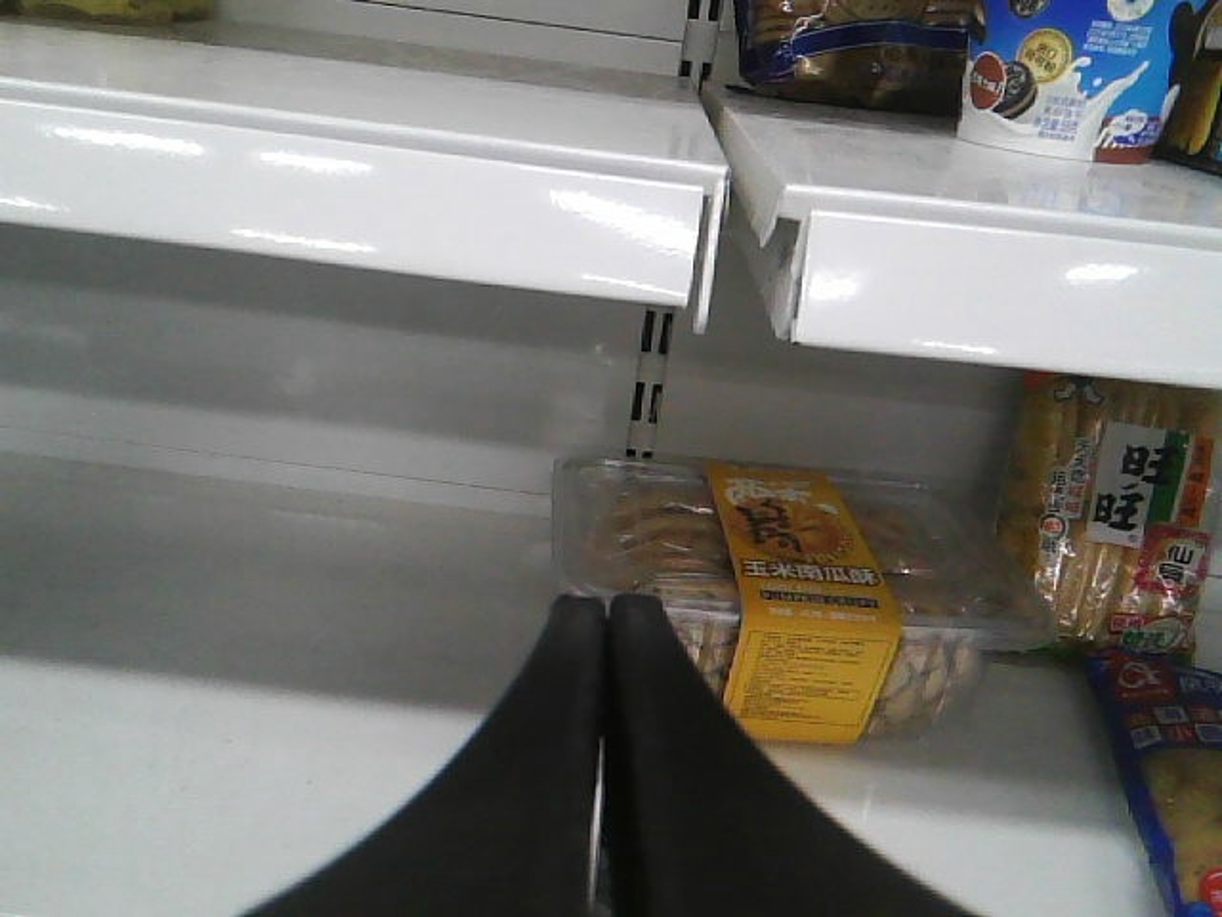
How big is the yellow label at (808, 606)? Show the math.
Real size: about 15.3 cm
Opposite edges: (798, 470), (819, 740)
Size in the image = sqrt((819 - 798)^2 + (740 - 470)^2) = 271 px
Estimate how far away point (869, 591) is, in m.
0.441
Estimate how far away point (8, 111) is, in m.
0.220
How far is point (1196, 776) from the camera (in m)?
0.440
